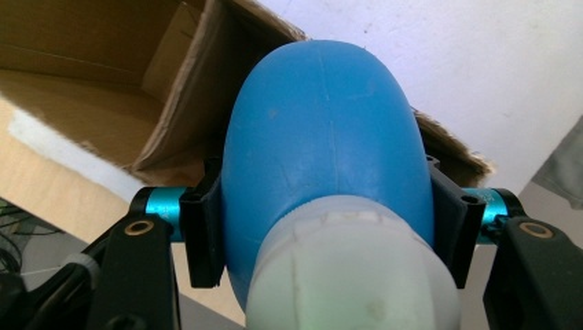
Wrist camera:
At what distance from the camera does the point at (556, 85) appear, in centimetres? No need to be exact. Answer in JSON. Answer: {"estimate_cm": 28}
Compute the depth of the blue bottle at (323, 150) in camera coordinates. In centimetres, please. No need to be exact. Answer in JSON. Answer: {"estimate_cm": 8}
